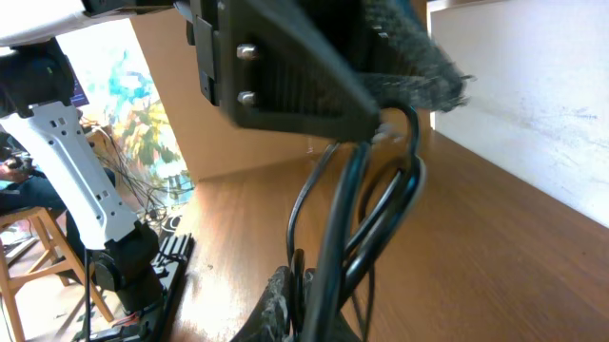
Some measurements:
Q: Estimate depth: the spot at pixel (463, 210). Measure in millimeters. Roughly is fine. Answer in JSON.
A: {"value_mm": 616}
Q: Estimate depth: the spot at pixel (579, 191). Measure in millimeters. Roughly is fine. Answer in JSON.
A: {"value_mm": 545}
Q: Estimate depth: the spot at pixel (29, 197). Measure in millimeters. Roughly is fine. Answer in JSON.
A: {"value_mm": 1428}
